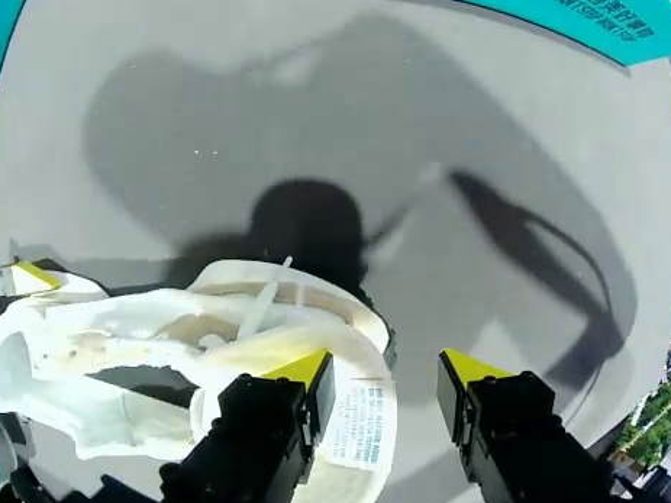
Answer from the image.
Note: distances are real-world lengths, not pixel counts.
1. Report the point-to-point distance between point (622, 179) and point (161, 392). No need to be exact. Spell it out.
twenty inches
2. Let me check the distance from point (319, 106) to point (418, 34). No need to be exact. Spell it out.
four inches
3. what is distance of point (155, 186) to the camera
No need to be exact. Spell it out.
seven inches
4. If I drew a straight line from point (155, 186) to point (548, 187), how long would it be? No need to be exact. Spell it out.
twelve inches
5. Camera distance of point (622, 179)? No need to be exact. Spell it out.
nine inches
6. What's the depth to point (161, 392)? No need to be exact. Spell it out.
eight inches
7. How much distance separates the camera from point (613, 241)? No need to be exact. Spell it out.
ten inches
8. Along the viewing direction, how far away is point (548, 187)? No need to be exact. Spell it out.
nine inches
